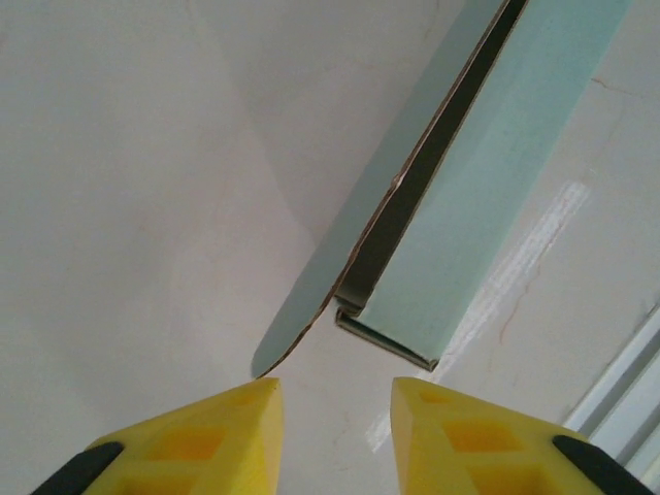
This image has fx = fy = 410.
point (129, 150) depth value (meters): 0.247
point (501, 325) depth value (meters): 0.252
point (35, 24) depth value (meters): 0.245
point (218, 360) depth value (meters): 0.248
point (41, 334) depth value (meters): 0.247
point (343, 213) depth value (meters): 0.248
